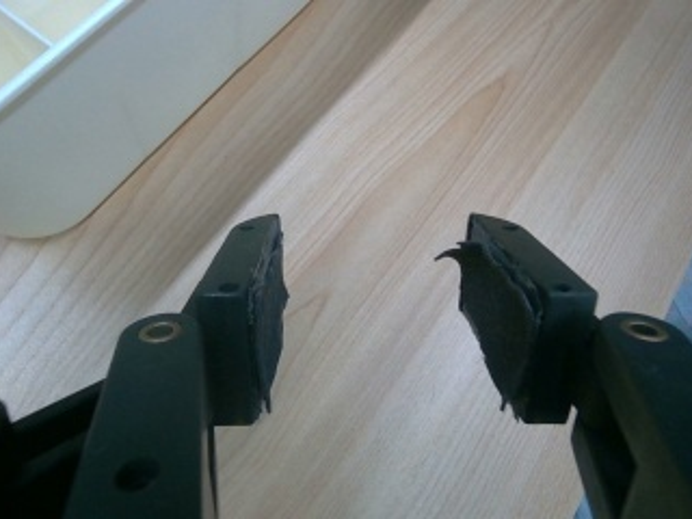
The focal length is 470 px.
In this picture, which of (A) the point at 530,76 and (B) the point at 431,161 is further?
(A) the point at 530,76

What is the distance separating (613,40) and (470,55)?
0.284ft

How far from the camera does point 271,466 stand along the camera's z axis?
0.536 feet

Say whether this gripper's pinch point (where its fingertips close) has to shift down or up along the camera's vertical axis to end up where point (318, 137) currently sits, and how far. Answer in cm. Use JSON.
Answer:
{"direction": "up", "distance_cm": 6.0}

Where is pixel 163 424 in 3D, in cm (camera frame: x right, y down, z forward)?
(-2.2, 2.0, 5.6)

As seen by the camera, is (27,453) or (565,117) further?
(565,117)

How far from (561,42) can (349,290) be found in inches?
7.11

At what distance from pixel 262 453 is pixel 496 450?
88 mm

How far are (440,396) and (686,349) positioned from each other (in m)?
0.12

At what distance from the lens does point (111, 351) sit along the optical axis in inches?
6.54

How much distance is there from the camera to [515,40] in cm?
24.3

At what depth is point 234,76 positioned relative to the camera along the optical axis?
0.21m

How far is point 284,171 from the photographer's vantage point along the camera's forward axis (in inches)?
7.82

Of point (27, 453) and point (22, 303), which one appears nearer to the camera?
point (27, 453)

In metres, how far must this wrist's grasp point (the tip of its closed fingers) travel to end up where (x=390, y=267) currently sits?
0.08

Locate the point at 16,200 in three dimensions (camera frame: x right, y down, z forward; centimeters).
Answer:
(-10.0, -1.8, 13.9)

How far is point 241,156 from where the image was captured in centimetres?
19.7

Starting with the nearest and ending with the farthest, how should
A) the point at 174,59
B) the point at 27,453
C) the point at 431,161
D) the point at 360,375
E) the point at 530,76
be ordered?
the point at 27,453 < the point at 174,59 < the point at 360,375 < the point at 431,161 < the point at 530,76

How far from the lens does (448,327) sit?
0.622ft

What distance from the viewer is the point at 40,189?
142mm

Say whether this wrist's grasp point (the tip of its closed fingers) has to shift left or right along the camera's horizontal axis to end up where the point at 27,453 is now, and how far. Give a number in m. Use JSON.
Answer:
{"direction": "left", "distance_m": 0.054}

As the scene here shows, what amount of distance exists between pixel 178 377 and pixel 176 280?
0.12 meters

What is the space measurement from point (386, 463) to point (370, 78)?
0.17 m

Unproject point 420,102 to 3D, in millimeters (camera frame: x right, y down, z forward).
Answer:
(35, -74, 221)

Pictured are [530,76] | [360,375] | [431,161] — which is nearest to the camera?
[360,375]

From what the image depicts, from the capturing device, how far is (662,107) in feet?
0.80

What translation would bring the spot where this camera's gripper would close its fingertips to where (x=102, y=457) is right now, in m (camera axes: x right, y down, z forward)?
(-0.036, 0.016, -0.061)
